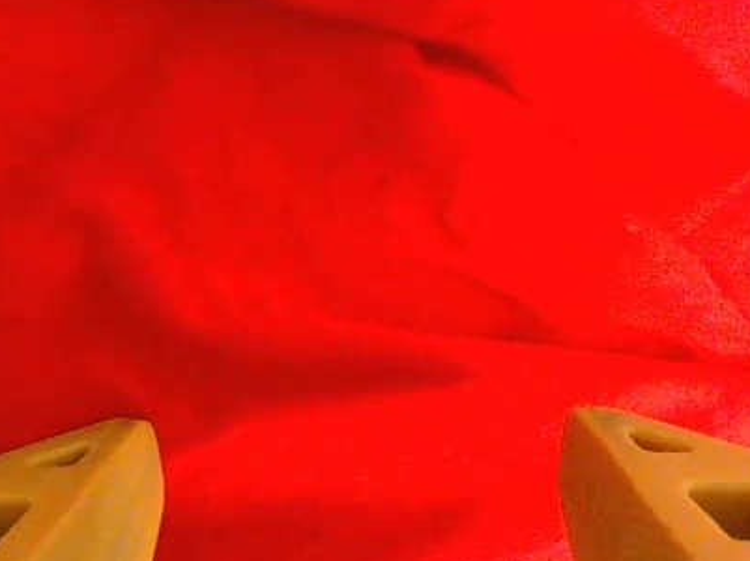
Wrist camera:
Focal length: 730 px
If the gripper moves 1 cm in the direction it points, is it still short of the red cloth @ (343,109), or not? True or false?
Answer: true
